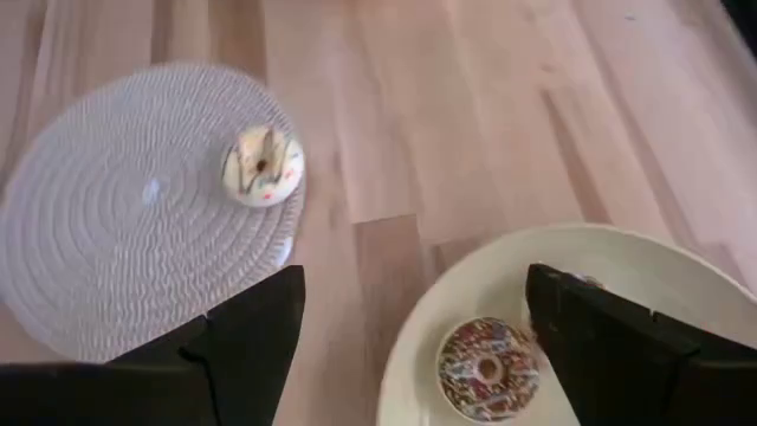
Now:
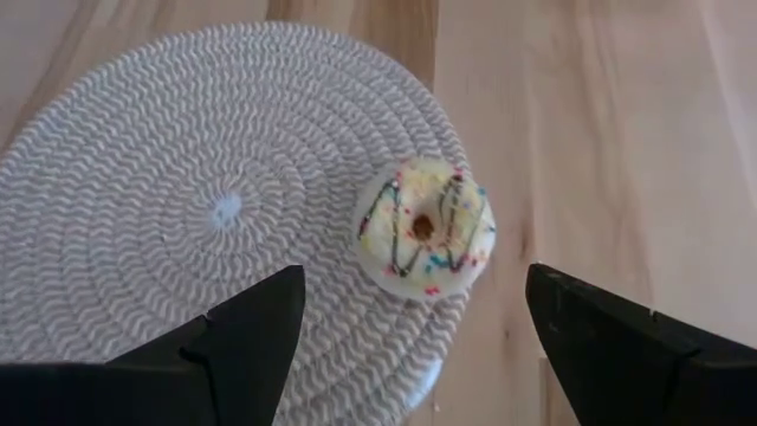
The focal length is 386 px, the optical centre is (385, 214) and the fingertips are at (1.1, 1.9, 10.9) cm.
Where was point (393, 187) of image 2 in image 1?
[234, 147]
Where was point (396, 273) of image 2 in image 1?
[244, 193]
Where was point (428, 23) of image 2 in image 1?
[259, 36]
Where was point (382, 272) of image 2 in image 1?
[237, 195]
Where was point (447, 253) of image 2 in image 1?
[270, 174]
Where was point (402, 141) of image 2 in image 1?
[249, 121]
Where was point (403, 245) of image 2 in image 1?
[246, 177]
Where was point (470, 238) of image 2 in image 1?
[281, 163]
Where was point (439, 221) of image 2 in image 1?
[264, 159]
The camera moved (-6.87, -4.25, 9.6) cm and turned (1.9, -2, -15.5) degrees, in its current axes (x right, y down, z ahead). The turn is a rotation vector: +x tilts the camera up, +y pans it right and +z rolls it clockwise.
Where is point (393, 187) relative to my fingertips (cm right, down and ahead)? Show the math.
Same point in image 1: (234, 147)
Lens distortion: small
Without the rotation = (234, 147) rotated by (-1.9, 2, 15.5) degrees = (271, 125)
Shift in x = 271 − 393 = -122 px
Pixels from centre = 271 − 385 = -114 px
Depth = (focal length × move right − pixels from centre × move ahead) ÷ shift = (386 × (-6.87) − (-114) × 9.6) ÷ (-122) = (-2651.82 − (-1094.4)) ÷ (-122) = -1557.42 ÷ (-122) = 12.8 cm
Right of the camera = (x − centre x) × depth ÷ focal length = (393 − 385) × 12.8 ÷ 386 = 0.3 cm
Down from the camera = (y − centre y) × depth ÷ focal length = (187 − 214) × 12.8 ÷ 386 = -0.9 cm
Offset = (right, down, depth) − fingertips = (0.3, -0.9, 12.8) − (1.1, 1.9, 10.9) = (-0.8, -2.8, 1.9) cm
Is that point where the fingertips would close? no
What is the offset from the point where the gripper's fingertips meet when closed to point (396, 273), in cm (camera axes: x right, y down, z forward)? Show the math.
Same point in image 1: (244, 193)
Lens distortion: small
Without the rotation = (244, 193) rotated by (-1.9, 2, 15.5) degrees = (268, 171)
Shift in x = 268 − 396 = -128 px
Pixels from centre = 268 − 385 = -117 px
Depth = (focal length × move right − pixels from centre × move ahead) ÷ shift = (386 × (-6.87) − (-117) × 9.6) ÷ (-128) = (-2651.82 − (-1123.2)) ÷ (-128) = -1528.62 ÷ (-128) = 11.9 cm
Right of the camera = (x − centre x) × depth ÷ focal length = (396 − 385) × 11.9 ÷ 386 = 0.3 cm
Down from the camera = (y − centre y) × depth ÷ focal length = (273 − 214) × 11.9 ÷ 386 = 1.8 cm
Offset = (right, down, depth) − fingertips = (0.3, 1.8, 11.9) − (1.1, 1.9, 10.9) = (-0.8, -0.1, 1.0) cm
Is that point where the fingertips would close? maybe
